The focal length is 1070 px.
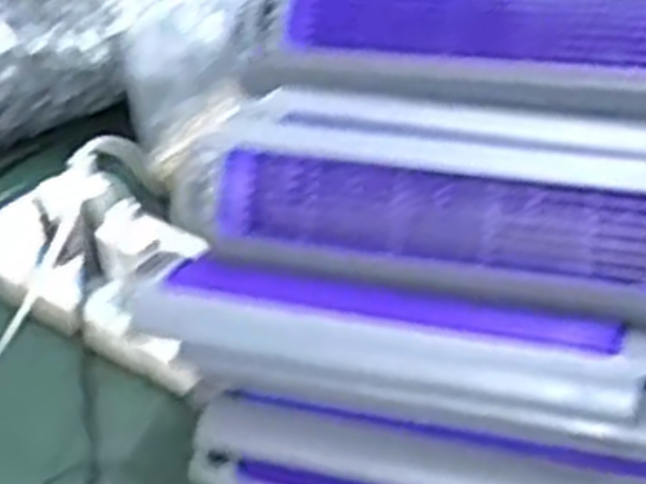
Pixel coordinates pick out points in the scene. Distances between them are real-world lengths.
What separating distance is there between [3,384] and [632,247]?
42.0 centimetres

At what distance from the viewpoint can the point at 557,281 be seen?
0.548 meters

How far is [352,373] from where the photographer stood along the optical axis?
57.9cm

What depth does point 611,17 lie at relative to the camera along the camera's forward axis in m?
0.613

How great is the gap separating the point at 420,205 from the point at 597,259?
0.315ft

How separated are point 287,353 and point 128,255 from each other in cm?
16.1

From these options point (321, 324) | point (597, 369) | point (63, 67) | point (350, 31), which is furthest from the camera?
point (63, 67)

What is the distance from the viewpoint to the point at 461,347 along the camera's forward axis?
0.551 metres

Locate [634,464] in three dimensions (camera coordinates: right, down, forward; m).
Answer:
(0.161, 0.115, 0.543)

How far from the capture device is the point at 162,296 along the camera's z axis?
59.1cm

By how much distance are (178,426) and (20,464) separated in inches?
4.87

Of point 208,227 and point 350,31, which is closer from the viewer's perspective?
point 208,227

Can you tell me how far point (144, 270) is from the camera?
0.617 m

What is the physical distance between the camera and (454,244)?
56.3 centimetres

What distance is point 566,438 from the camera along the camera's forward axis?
1.796 feet

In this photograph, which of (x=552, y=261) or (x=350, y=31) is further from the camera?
(x=350, y=31)

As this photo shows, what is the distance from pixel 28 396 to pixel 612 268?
39.6 centimetres

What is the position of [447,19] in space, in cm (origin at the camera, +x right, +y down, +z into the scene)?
(7.5, -13.3, 64.2)

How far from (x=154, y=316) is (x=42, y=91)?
384 millimetres

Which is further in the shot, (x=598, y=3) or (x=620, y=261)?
(x=598, y=3)

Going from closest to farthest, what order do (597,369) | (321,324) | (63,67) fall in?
(597,369) < (321,324) < (63,67)

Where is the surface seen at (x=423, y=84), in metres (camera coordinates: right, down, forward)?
(0.060, -0.094, 0.636)

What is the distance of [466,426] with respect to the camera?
56.9cm
